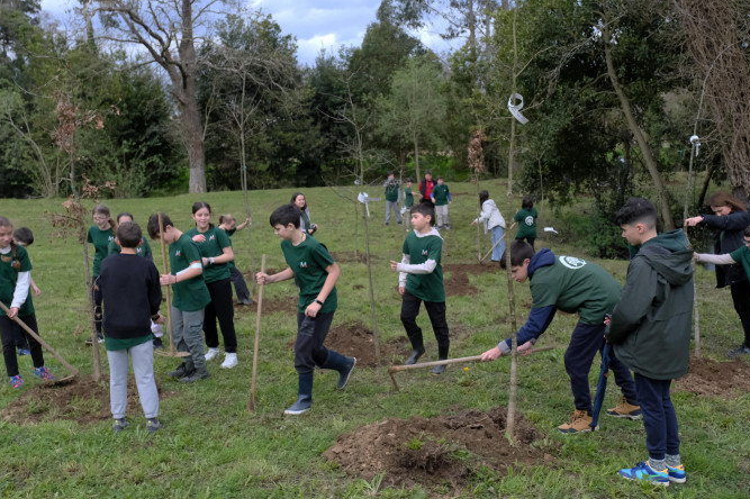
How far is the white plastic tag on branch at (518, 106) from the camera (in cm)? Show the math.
Edge pixels: (515, 93), (522, 124)
Actual size ≈ 24.2 cm
Apparent size = √((522 - 515)² + (124 - 93)²) = 32 px
Focal length ≈ 570 px
Depth = focal length × actual size / apparent size = 570 × 24.2 / 32 = 431.1 cm
